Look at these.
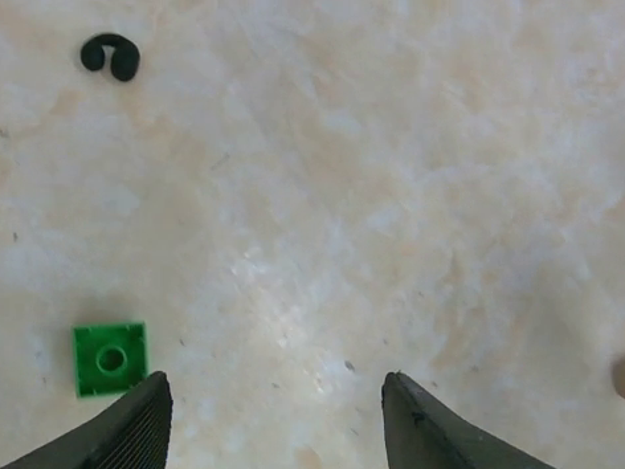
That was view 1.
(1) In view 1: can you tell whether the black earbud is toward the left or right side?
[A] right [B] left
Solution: [B]
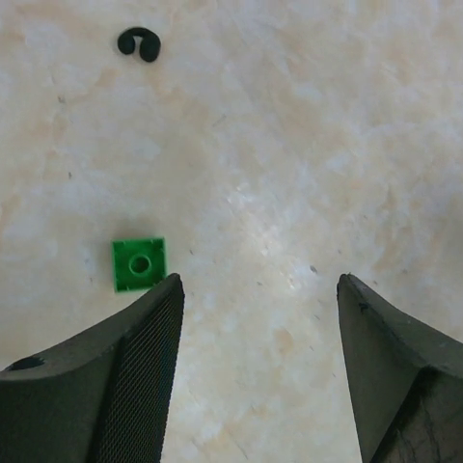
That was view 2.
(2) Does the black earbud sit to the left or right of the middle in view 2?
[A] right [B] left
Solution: [B]
